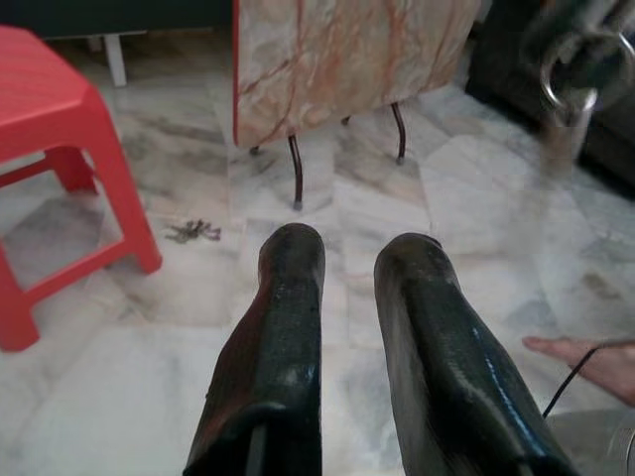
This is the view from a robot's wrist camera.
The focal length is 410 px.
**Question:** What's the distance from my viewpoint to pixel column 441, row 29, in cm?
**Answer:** ~112.4 cm

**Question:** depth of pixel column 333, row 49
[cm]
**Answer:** ~88.9 cm

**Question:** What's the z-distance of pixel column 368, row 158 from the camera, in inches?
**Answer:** ~53.0 in

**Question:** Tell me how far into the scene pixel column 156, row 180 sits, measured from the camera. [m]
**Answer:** ~1.083 m

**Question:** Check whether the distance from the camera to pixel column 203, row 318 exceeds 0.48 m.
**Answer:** Yes

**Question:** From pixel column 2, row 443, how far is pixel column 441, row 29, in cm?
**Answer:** ~134.5 cm

